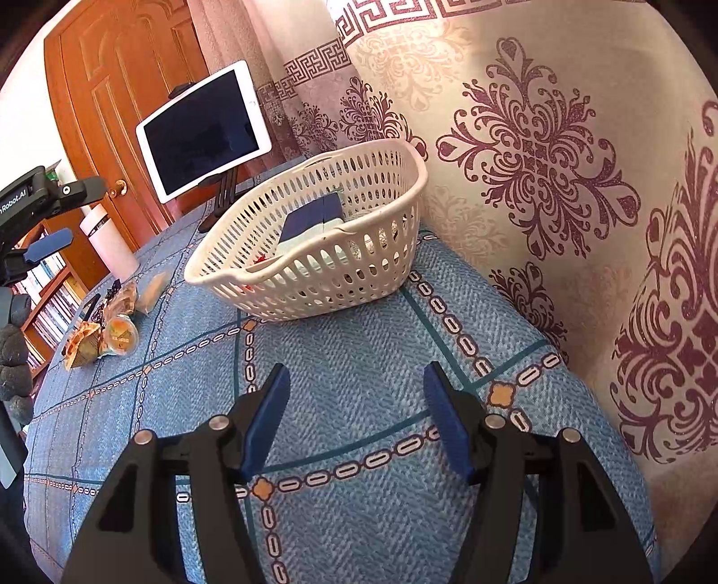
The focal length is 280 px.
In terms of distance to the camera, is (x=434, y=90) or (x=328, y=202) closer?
(x=434, y=90)

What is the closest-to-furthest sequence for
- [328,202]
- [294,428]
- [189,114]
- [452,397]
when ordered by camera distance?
[452,397] → [294,428] → [328,202] → [189,114]

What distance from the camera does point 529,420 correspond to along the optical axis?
91 mm

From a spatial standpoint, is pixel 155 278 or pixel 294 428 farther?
pixel 155 278

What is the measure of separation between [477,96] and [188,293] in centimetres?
33.5

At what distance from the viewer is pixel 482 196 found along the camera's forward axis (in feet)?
0.597

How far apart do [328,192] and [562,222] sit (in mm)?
199

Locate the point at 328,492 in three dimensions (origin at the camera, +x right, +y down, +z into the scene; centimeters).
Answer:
(-1.3, 9.1, 10.5)

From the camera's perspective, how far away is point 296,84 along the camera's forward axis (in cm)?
36.3

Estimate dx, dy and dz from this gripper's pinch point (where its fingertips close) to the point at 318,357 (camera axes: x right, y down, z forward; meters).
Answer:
(-0.025, 0.001, 0.036)

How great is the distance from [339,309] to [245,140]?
337 millimetres

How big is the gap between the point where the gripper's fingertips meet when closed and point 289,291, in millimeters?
57

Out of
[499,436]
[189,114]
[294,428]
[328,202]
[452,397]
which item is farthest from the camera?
[189,114]

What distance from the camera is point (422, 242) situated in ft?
0.655

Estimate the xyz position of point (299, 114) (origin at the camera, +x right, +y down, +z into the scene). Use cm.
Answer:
(-12.0, -37.4, 47.0)

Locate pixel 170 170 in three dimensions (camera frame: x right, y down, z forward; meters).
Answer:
(-0.318, -0.216, 0.355)

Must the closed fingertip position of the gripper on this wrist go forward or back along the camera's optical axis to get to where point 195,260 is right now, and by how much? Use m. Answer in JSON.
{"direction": "forward", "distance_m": 0.038}

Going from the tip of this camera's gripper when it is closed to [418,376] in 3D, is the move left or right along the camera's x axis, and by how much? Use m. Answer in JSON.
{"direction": "right", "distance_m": 0.029}

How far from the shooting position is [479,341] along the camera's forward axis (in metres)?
0.128

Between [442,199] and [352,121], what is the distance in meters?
0.265

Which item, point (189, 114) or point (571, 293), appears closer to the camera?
point (571, 293)

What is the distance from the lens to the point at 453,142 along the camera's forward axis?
15.9cm

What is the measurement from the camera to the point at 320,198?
0.757 feet

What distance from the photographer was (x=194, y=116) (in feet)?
1.015

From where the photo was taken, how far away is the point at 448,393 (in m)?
0.089

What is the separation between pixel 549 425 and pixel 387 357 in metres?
0.090

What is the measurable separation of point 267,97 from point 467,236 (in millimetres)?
571
